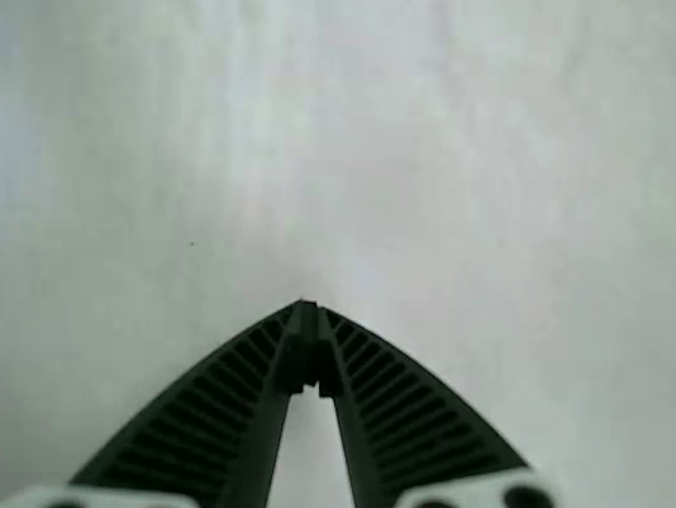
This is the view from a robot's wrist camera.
Operator: Pick the nearer of the spot at (447, 437) and the spot at (618, 341).
Robot: the spot at (447, 437)
Operator: Where along the depth axis is the spot at (46, 257), counting from the camera?
Robot: 15.0 cm
Operator: More than 20 cm between the camera and the spot at (477, 328)? Return a boolean.
Robot: false
Operator: hey which is further back, the spot at (401, 421) or the spot at (136, 39)
Robot: the spot at (136, 39)
Operator: Tell me the distance from the viewpoint to the spot at (166, 321).
Robot: 14.4 cm
Operator: how far is the spot at (447, 437) from the spot at (401, 421) in real life
Robot: 0.8 cm
